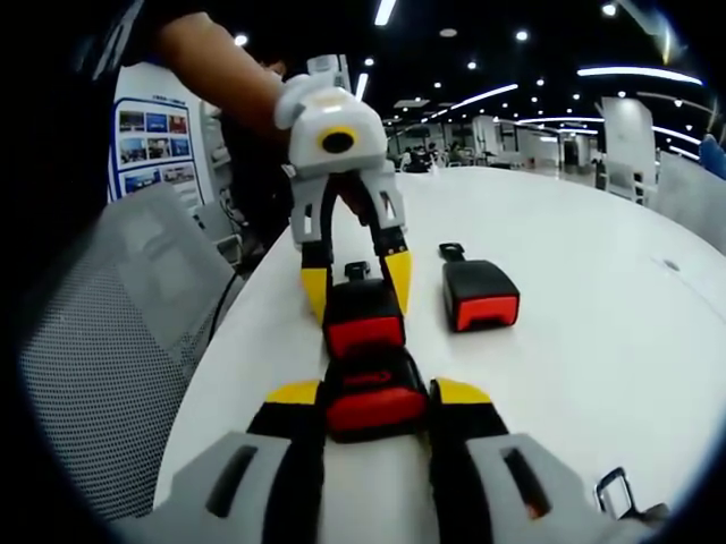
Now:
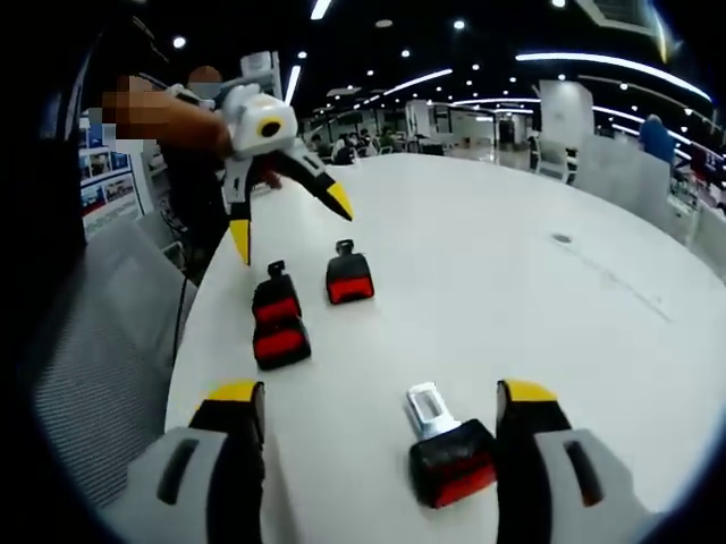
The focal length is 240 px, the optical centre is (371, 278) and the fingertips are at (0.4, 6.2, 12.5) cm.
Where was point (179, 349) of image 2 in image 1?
[209, 346]
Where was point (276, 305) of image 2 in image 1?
[368, 323]
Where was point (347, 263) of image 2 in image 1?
[477, 271]
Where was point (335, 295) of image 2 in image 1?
[461, 319]
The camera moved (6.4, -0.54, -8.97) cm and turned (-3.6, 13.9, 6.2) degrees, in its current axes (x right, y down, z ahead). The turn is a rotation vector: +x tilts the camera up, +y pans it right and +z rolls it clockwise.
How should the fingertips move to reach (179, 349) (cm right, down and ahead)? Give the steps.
Same point in image 1: (209, 346)
Lens distortion: too large to triangulate
Depth by eye ≈ 21.7 cm
Right of the camera ≈ -23.9 cm
Down from the camera ≈ 8.9 cm
From the fingertips = (right, down, depth) − fingertips = (-23.9, 8.9, 21.7) − (0.4, 6.2, 12.5) = (-24.3, 2.7, 9.2) cm
Between the fingers? no
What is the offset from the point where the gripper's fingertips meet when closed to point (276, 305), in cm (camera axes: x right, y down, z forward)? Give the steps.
Same point in image 1: (368, 323)
Lens distortion: too large to triangulate
Depth by eye ≈ 22.5 cm
Right of the camera ≈ -9.6 cm
Down from the camera ≈ 2.7 cm
From the fingertips = (right, down, depth) − fingertips = (-9.6, 2.7, 22.5) − (0.4, 6.2, 12.5) = (-10.0, -3.5, 10.0) cm
Between the fingers? no
